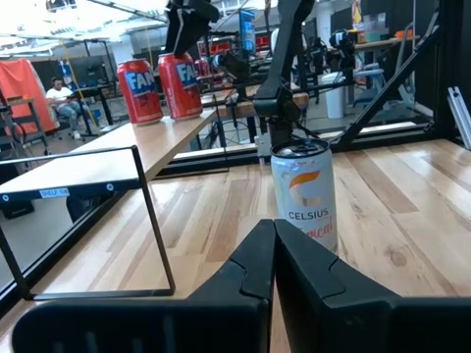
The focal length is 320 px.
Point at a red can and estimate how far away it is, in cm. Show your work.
Pixel: (136, 78)
Edges: (124, 96), (155, 87)
Apparent size = sqrt((155 - 124)^2 + (96 - 87)^2) = 32 px
Real size ≈ 6.2 cm
Depth = focal length * real size / apparent size = 320 * 6.2 / 32 = 62.0 cm
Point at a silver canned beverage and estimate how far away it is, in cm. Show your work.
Pixel: (301, 157)
Edges: (276, 200), (334, 194)
Apparent size = sqrt((334 - 276)^2 + (200 - 194)^2) = 58 px
Real size ≈ 5.5 cm
Depth = focal length * real size / apparent size = 320 * 5.5 / 58 = 30.3 cm
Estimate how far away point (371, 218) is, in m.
0.456
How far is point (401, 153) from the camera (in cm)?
67.3
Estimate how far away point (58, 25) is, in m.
3.895
